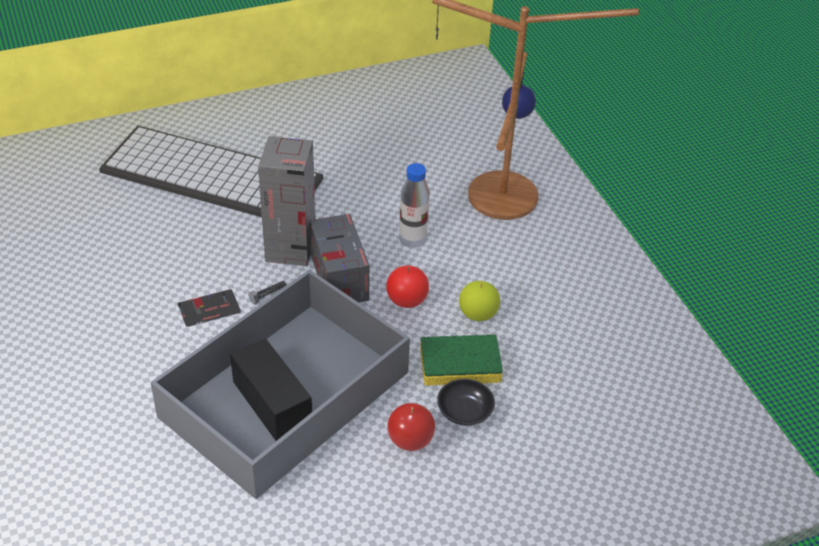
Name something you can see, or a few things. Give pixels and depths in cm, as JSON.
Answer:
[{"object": "bolt", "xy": [265, 292], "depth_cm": 176.6}, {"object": "box", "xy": [270, 387], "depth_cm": 156.5}]

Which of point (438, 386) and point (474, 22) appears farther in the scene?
point (474, 22)

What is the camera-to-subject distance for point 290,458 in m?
1.529

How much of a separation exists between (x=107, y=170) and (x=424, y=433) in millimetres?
781

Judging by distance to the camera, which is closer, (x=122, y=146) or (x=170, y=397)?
(x=170, y=397)

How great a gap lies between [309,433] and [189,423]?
15.8 centimetres

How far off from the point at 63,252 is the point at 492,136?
773mm

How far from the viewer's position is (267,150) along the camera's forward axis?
1722 millimetres

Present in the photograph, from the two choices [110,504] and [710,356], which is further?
[710,356]

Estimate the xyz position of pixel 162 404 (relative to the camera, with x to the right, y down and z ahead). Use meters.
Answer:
(-0.334, 0.178, 1.564)

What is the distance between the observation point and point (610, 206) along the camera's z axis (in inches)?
120.61

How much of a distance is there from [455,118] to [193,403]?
78.7 cm

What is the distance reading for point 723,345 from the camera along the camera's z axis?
2716mm

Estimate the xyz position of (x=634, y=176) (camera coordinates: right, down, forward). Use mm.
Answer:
(613, -264, 3157)

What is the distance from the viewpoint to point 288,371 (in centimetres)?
158.7

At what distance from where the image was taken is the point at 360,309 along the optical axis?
1666 millimetres

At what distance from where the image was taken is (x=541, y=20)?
5.609 ft

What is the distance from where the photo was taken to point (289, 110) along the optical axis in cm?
212.1
